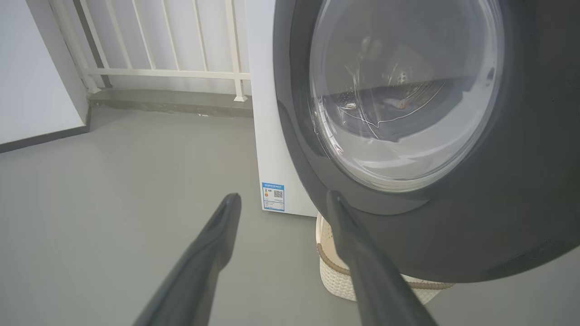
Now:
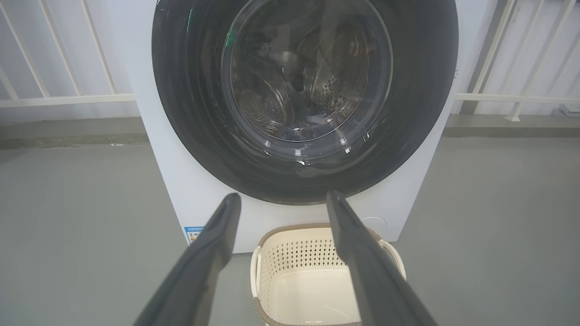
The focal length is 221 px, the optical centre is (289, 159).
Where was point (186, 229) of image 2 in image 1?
[263, 184]
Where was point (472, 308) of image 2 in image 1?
[521, 309]
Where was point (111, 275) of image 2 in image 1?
[199, 212]
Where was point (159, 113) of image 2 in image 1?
[262, 85]
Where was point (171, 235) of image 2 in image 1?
[244, 191]
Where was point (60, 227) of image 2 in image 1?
[160, 171]
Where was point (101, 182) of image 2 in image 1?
[190, 143]
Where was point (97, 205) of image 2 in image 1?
[187, 160]
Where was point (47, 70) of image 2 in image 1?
[156, 47]
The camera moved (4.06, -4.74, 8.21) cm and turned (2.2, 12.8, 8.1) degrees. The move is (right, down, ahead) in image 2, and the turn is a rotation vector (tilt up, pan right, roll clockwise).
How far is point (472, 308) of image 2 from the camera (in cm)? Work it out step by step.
Same point in image 1: (521, 309)
Lens distortion: too large to triangulate
Depth ≈ 47.6 cm
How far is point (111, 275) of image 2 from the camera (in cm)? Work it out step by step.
Same point in image 1: (199, 212)
Lens distortion: too large to triangulate
Depth ≈ 54.4 cm
